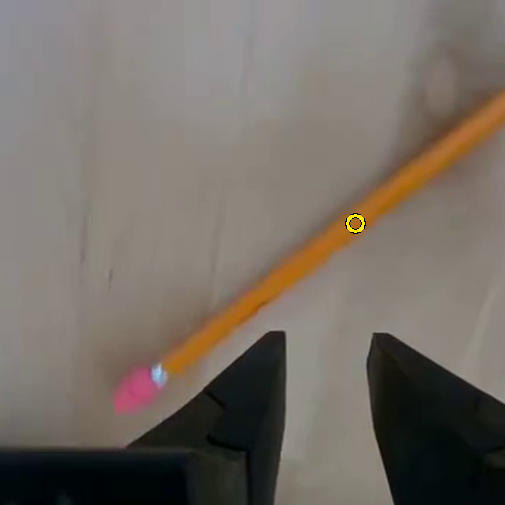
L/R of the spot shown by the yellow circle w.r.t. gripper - Right
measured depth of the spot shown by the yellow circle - 154 millimeters
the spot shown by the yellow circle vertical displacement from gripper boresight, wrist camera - Up: 17 millimeters
